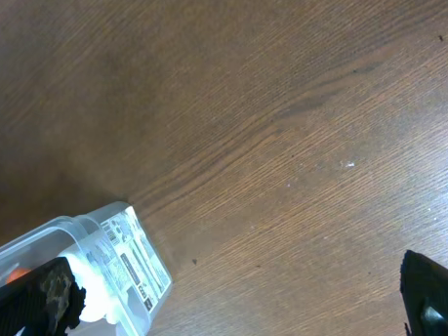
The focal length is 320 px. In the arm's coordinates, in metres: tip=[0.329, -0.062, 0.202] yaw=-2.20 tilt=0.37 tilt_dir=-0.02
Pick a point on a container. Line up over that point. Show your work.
Container: pixel (101, 238)
Spot straight below the gripper: (273, 167)
Offset right in the image ≈ -0.139 m
Offset up in the image ≈ -0.055 m
Image right, in the arm's axes = (cos(yaw), sin(yaw)) = (cos(-2.20), sin(-2.20)) = (-0.589, -0.808)
Image up, in the arm's axes = (-sin(yaw), cos(yaw)) = (0.808, -0.589)
Move = offset right × image right + offset up × image up = -0.139 × (-0.589, -0.808) + (-0.055) × (0.808, -0.589) = (0.037, 0.145) m
New position = tip + move = (0.329, -0.062) + (0.037, 0.145) = (0.366, 0.083) m
Distance to move = √(0.037² + 0.145²) = 0.150 m
Lined up before the move (within 0.02 m)? 0.150 ≥ 0.02, so no
